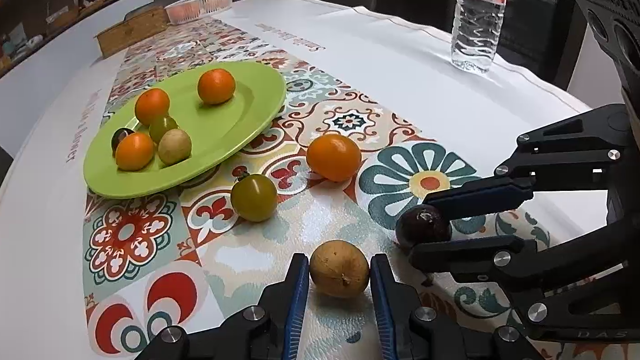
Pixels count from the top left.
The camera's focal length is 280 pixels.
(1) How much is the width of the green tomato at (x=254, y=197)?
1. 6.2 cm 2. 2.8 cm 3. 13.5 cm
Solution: 2
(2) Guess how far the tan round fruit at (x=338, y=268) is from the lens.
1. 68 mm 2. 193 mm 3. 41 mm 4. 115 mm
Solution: 4
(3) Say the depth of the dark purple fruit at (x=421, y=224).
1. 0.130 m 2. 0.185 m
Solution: 1
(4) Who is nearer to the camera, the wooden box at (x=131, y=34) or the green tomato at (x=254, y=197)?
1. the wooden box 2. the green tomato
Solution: 2
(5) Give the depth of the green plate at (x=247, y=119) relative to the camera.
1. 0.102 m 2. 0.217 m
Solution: 2
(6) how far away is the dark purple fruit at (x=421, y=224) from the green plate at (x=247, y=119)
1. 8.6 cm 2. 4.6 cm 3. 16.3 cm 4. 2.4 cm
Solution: 3
